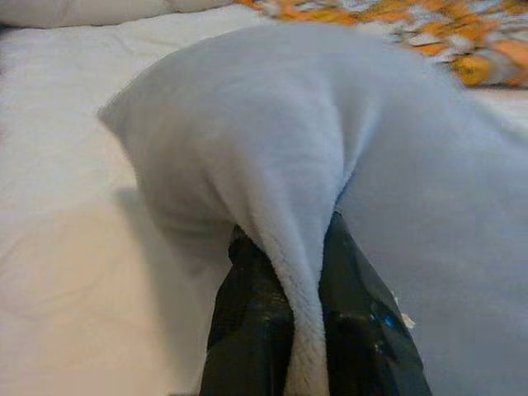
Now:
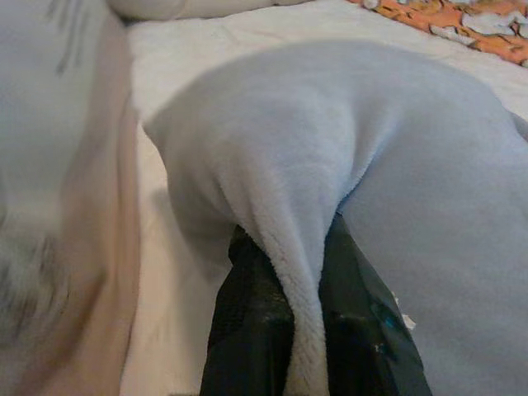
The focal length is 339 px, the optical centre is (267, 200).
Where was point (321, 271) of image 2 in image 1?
on the gripper
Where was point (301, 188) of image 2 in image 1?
moved
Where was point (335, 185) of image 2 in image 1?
moved
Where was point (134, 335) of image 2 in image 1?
out of view
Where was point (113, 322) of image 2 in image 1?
out of view
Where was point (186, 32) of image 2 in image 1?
[72, 42]
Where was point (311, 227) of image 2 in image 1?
moved
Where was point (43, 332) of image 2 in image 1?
out of view
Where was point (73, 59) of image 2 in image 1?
out of view
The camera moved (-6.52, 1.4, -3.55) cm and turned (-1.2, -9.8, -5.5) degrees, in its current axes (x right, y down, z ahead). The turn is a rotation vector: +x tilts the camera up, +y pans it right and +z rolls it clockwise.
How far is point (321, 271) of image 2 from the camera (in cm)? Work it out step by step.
In image 1: it moves with the camera, so can't triangulate
Estimated depth ≈ 6.4 cm
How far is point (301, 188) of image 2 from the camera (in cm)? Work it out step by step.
In image 1: it moved, so can't triangulate
Estimated depth ≈ 6.9 cm
